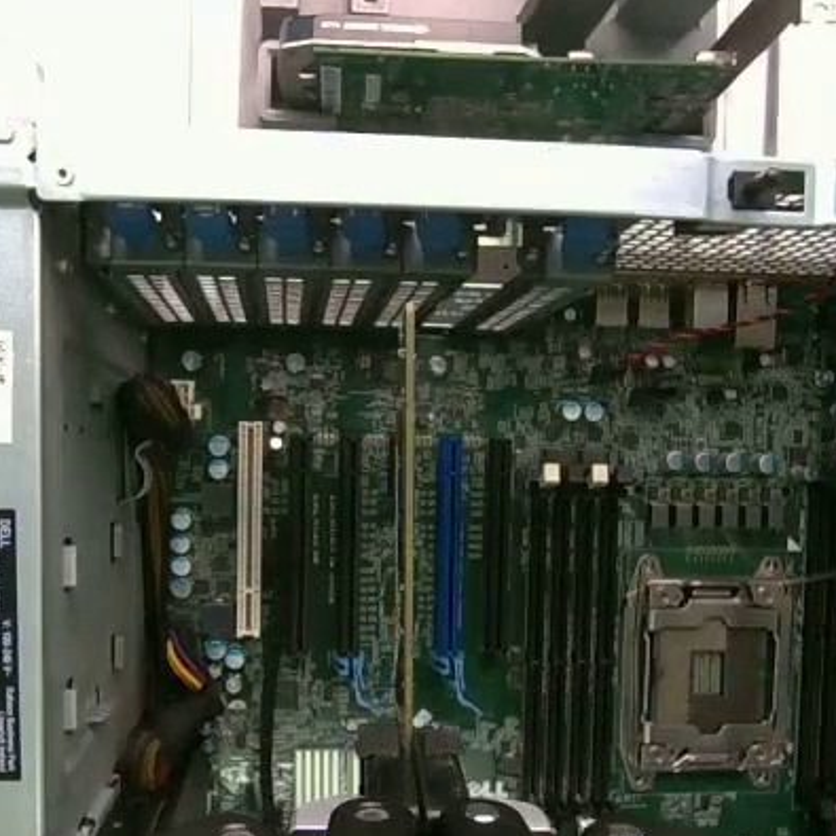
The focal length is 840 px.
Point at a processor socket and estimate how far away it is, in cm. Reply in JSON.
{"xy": [705, 642], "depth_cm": 35.8}
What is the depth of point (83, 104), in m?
0.346
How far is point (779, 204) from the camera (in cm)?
20.2
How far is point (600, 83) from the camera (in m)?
0.294
